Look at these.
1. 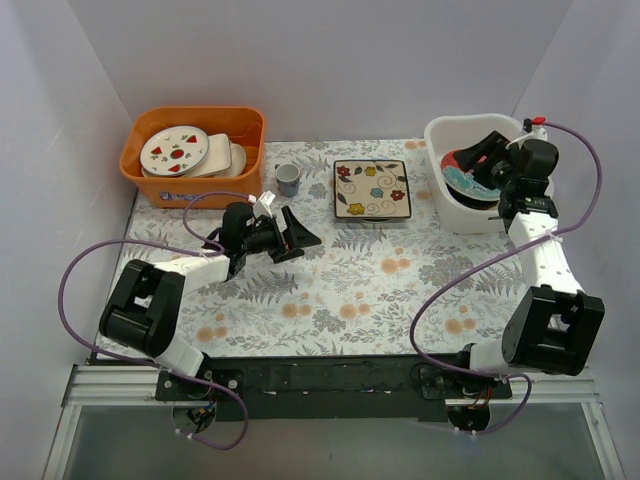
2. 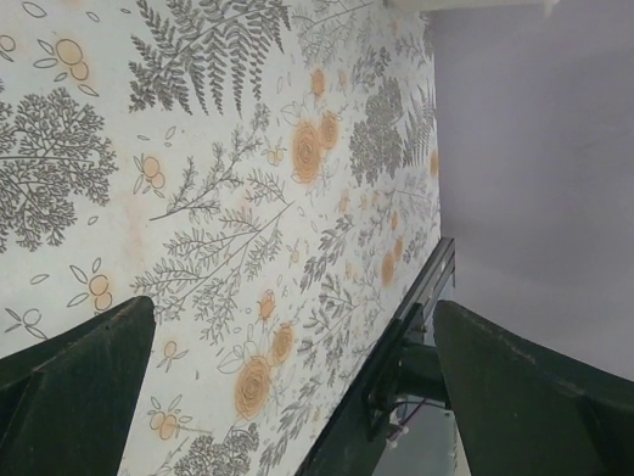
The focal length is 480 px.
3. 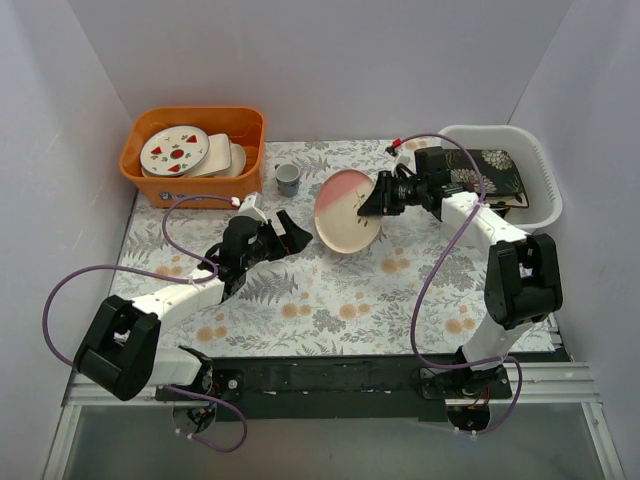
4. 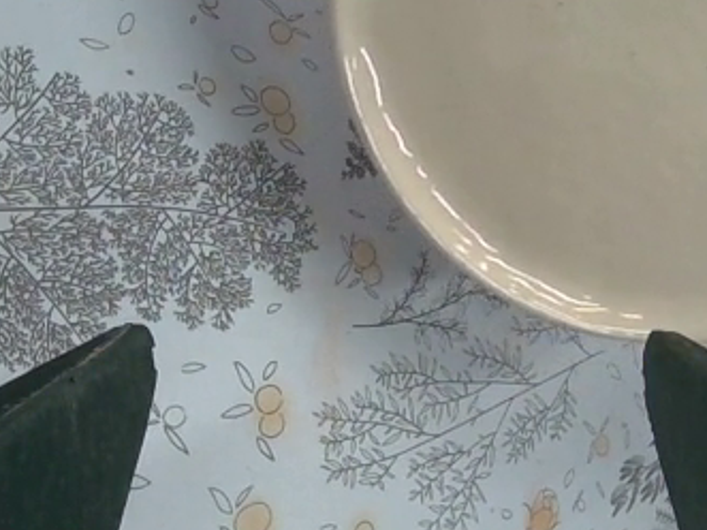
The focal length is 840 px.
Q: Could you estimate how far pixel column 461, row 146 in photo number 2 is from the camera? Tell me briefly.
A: Depth: 28.2 inches.
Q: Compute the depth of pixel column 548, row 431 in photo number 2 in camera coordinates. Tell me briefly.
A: Around 3.3 inches.
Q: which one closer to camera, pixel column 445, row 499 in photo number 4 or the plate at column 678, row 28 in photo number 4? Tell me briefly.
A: That would be the plate at column 678, row 28 in photo number 4.
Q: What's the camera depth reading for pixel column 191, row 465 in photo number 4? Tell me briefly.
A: Estimated at 9.7 inches.
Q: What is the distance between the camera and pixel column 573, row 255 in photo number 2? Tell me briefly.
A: It's 28.4 inches away.
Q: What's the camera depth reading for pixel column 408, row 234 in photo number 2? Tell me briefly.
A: Pixel column 408, row 234 in photo number 2 sits about 23.6 inches away.
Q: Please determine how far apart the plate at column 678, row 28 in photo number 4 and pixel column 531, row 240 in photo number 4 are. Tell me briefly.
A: Estimated: 2.7 inches.
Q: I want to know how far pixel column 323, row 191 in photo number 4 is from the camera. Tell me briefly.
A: 11.2 inches or so.
